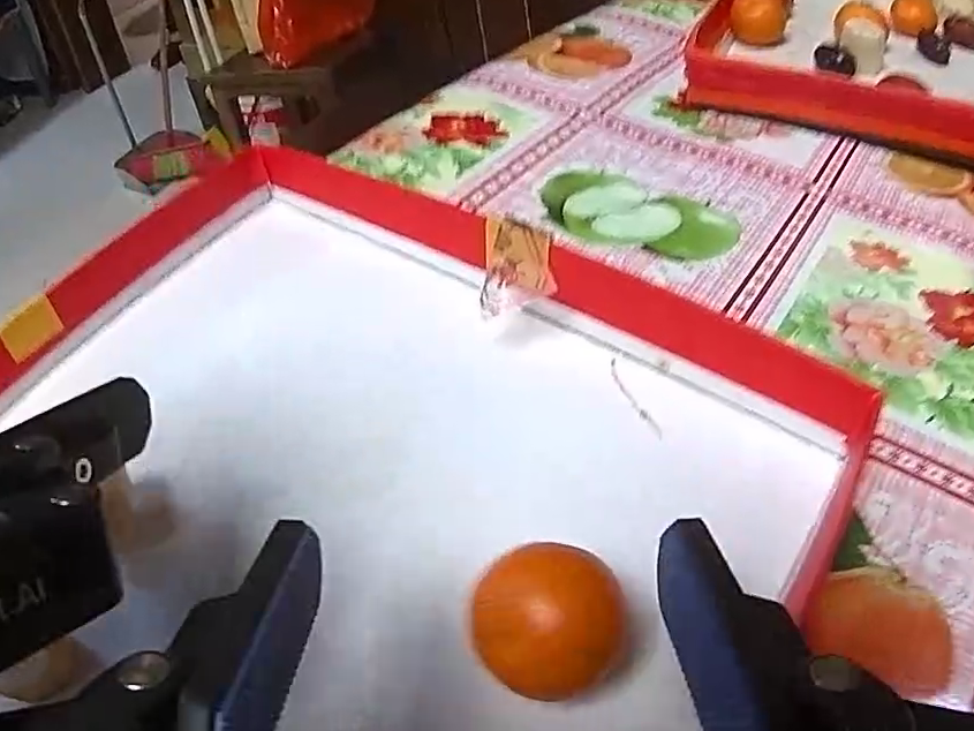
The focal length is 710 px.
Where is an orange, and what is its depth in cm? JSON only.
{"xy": [548, 618], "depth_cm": 13.4}
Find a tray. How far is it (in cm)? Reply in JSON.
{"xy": [323, 369], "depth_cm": 22.7}
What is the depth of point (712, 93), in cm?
32.8
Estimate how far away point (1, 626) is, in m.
0.08
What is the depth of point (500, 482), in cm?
19.1
